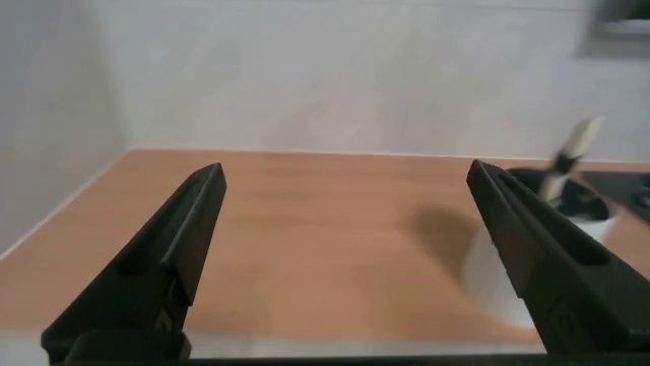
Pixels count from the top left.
- the point at x=60, y=261 vs the point at x=458, y=234 nearer: point at x=60, y=261
- the point at x=634, y=153 vs the point at x=595, y=31 closest: point at x=595, y=31
- the point at x=310, y=84 depth from viewpoint (centimetres): 89.1
- depth order the point at x=324, y=134 vs the point at x=484, y=302 - farther: point at x=324, y=134
- the point at x=634, y=153 distance from the point at x=324, y=134 (centimetres): 99.0
